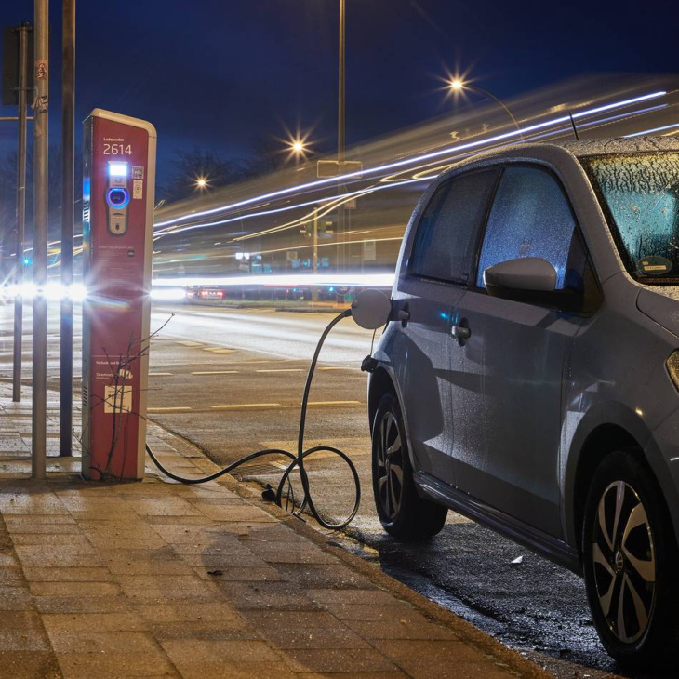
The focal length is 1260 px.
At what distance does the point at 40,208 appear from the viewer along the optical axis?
7492 millimetres

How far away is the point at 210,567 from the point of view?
5.24 meters

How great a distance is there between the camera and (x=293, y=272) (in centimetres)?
5312

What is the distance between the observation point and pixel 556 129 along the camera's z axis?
34.0m

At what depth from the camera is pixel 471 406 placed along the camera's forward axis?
5207 millimetres

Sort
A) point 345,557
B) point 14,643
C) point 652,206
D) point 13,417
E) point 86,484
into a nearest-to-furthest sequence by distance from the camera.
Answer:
point 14,643, point 652,206, point 345,557, point 86,484, point 13,417

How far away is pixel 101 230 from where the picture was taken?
7.49m

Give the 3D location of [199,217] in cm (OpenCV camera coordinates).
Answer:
(-638, -558, 5747)

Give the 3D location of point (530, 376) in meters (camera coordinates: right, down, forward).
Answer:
(0.71, 0.14, 4.65)

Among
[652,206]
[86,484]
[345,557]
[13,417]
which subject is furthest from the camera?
[13,417]

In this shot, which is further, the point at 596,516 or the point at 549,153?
the point at 549,153

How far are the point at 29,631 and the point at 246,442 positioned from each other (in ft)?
20.0

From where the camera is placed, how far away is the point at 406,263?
6.50 meters

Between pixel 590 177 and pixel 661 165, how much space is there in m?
0.34

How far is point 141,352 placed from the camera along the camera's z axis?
7.61 m

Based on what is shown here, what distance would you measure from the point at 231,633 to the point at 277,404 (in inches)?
344

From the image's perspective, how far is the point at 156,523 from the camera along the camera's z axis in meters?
6.20

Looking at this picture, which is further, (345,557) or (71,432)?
(71,432)

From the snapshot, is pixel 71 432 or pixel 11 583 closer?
pixel 11 583

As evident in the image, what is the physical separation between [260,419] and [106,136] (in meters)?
4.71

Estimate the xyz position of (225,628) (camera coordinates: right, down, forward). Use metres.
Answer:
(-0.39, 0.98, 4.28)

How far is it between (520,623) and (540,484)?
672 millimetres

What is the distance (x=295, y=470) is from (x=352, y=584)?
155 inches
